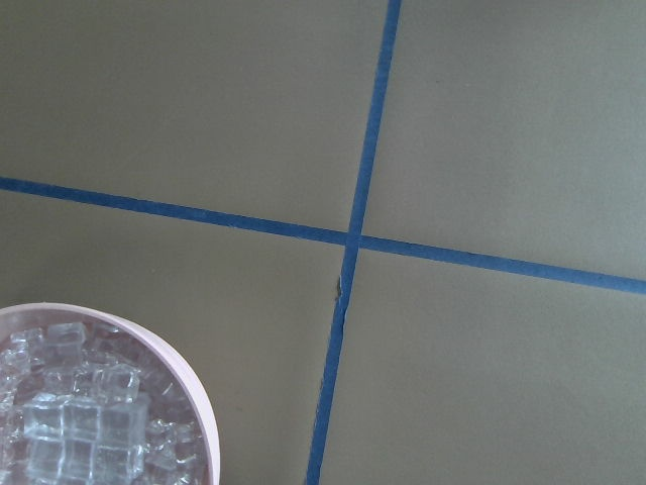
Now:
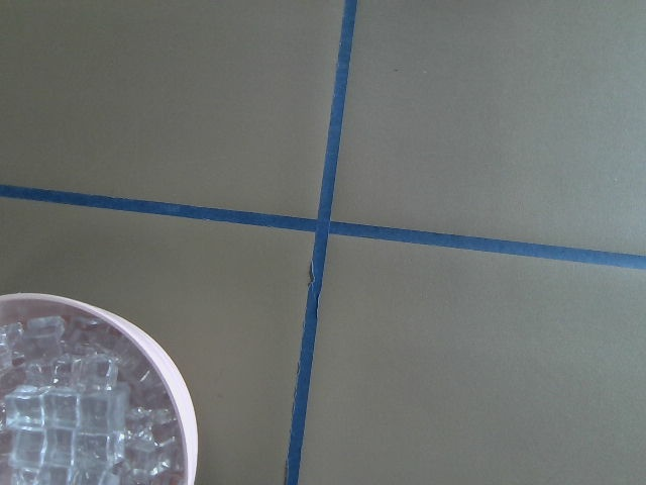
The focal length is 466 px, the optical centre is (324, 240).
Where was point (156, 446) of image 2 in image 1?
[178, 463]
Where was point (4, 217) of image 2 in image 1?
[24, 214]
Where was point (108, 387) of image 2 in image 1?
[129, 398]
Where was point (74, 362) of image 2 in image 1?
[95, 372]
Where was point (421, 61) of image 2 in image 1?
[463, 73]
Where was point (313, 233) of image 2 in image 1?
[343, 247]
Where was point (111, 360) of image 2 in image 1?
[133, 371]
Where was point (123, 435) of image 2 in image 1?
[142, 449]
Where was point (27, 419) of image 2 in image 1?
[44, 428]
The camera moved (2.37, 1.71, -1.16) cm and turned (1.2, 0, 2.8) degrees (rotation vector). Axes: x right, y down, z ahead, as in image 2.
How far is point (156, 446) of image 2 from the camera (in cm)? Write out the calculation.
Match in image 1: (178, 463)
Lens distortion: small
Corrected for the turn = (178, 463) rotated by (-1.2, 0, -2.8) degrees = (188, 482)
Disparity in y = 482 - 446 = 36 px
Pixels from centre = 482 - 240 = 242 px
Depth = (focal length · move down - pixels from centre · move ahead) / disparity = (466 · 1.71 - 242 · (-1.16)) / 36 = (796.86 - (-280.72)) / 36 = 1077.58 / 36 = 29.9 cm
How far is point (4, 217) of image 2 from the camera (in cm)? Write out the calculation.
Match in image 1: (24, 214)
Lens distortion: small
Corrected for the turn = (24, 214) rotated by (-1.2, 0, -2.8) degrees = (24, 238)
Disparity in y = 238 - 217 = 21 px
Pixels from centre = 238 - 240 = -2 px
Depth = (focal length · move down - pixels from centre · move ahead) / disparity = (466 · 1.71 - (-2) · (-1.16)) / 21 = (796.86 - 2.32) / 21 = 794.54 / 21 = 37.8 cm
